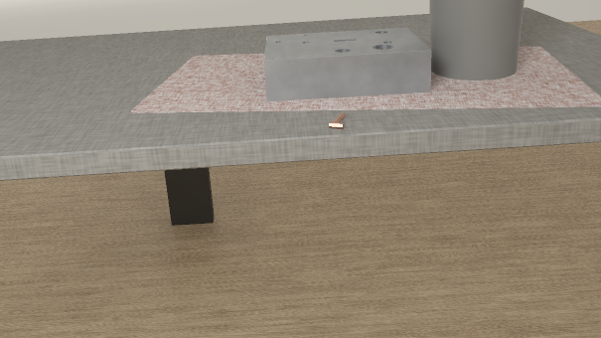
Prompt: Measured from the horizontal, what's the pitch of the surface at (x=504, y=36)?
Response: 88 deg

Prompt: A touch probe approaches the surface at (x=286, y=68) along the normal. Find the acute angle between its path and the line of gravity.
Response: 90 deg

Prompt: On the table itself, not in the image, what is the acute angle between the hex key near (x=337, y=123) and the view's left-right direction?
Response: 67 deg

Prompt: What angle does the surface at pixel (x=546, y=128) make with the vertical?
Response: 1 deg

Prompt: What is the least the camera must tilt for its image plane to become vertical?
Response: 24 deg

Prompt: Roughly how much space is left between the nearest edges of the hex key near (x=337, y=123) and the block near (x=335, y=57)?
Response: 7.8 cm

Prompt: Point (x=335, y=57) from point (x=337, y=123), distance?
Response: 12.7 cm

